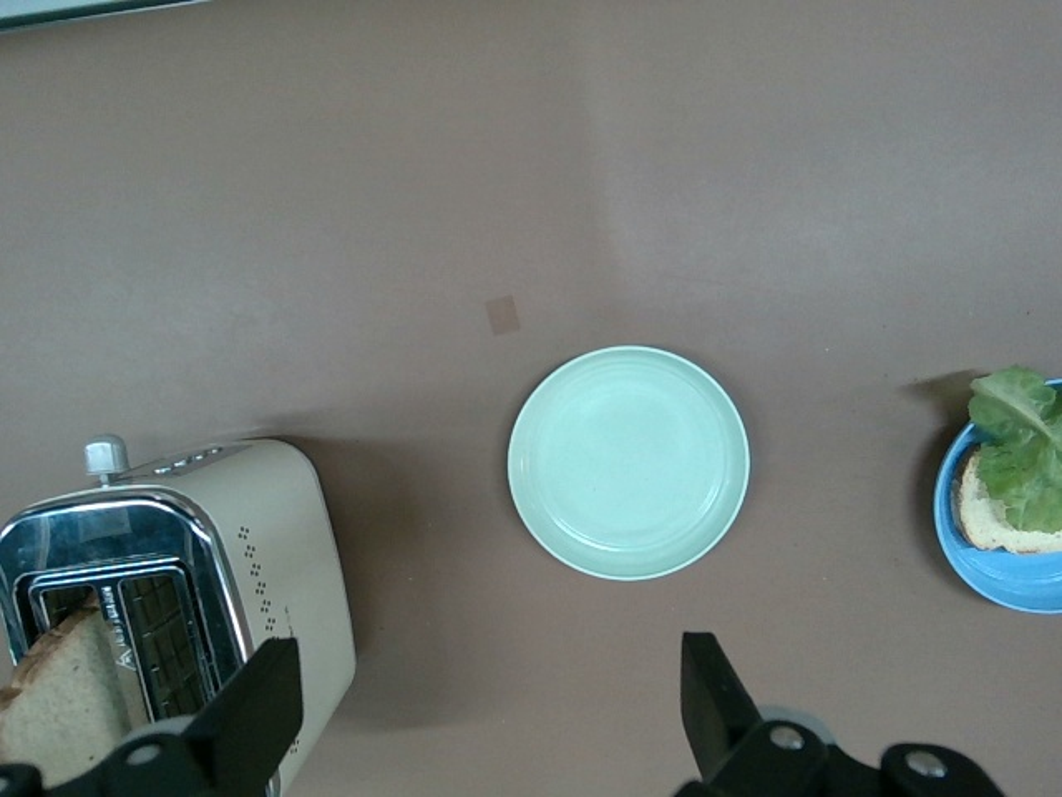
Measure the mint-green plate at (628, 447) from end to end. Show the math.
Real size ≈ 20.0 cm
Edges: (508, 462), (749, 462)
Apparent size = 749 - 508 = 241 px
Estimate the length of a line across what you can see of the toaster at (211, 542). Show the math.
Real size ≈ 20.3 cm
Edges: (124, 699), (268, 441)
Apparent size = sqrt((268 - 124)^2 + (699 - 441)^2) = 295 px
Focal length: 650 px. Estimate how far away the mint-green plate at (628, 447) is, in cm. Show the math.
Distance = focal length * real size / apparent size = 650 * 20.0 / 241 = 53.9 cm
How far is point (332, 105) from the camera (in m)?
0.525
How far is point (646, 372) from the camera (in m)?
0.532
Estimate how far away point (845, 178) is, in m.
0.514
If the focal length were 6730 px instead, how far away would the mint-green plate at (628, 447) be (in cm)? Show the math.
Distance = focal length * real size / apparent size = 6730 * 20.0 / 241 = 558.5 cm
